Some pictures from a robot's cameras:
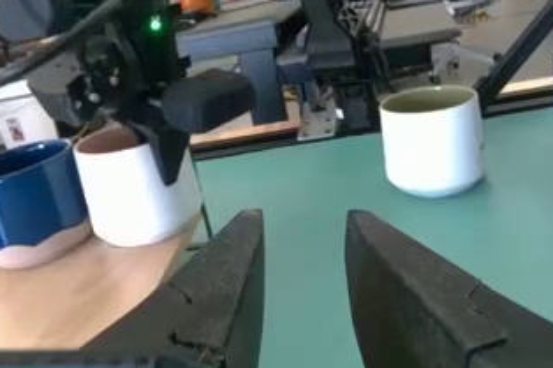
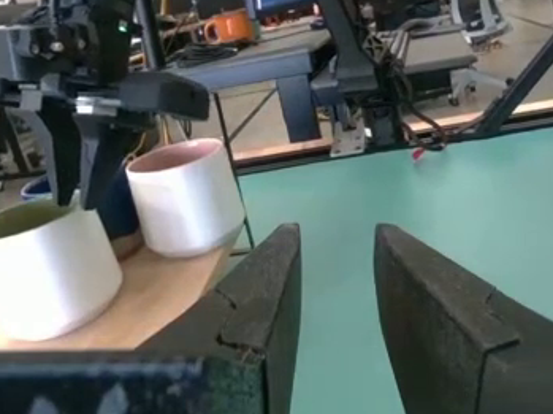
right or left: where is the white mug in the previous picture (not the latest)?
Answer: right
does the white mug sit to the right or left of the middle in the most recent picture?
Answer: left
